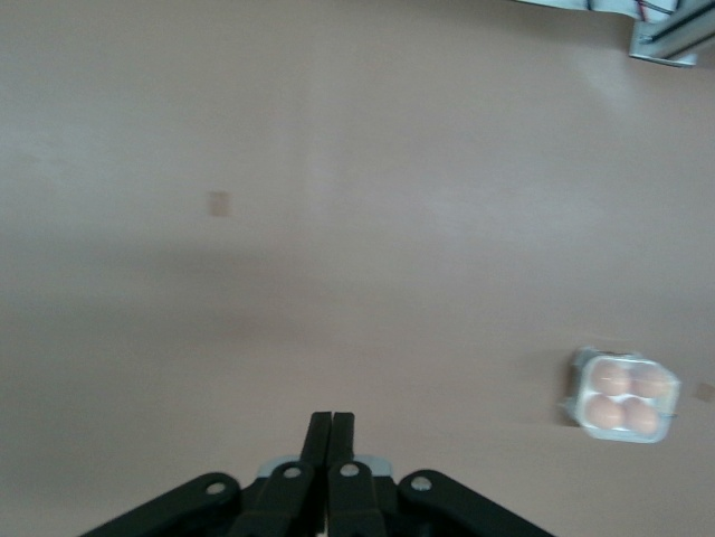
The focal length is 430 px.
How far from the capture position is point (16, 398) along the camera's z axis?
531mm

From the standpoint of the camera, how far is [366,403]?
0.562 m

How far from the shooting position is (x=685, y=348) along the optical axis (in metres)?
0.582

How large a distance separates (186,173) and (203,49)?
0.143 metres

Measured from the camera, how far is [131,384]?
538 millimetres

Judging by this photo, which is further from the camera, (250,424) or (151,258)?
(250,424)

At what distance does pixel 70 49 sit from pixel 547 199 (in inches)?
23.20

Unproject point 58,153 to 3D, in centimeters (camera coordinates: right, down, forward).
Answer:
(-35.2, -13.9, 49.9)

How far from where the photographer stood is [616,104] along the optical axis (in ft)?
1.751

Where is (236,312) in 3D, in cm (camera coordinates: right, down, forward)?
(-15.4, 4.9, 53.6)

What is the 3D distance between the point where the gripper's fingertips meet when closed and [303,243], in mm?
384

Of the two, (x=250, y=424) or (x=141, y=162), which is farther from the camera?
(x=250, y=424)

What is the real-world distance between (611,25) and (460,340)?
42.7 cm

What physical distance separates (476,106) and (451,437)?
1.394 feet

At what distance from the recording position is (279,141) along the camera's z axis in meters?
0.514

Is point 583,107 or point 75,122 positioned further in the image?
point 583,107

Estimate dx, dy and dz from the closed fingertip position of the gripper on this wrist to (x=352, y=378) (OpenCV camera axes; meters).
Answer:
(-0.001, 0.073, 0.392)

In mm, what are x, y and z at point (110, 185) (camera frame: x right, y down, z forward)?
(-296, -104, 507)

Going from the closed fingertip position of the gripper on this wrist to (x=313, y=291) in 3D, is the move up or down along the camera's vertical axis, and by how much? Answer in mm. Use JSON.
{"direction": "up", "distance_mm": 40}

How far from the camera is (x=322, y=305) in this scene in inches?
21.34

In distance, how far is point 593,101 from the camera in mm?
531

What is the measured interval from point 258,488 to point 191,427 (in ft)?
1.618

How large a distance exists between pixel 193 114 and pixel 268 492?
0.494 metres

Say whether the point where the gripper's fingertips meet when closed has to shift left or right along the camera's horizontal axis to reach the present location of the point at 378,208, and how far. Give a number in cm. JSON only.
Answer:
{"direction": "right", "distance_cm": 3.1}

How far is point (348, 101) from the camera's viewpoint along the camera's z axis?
513 mm
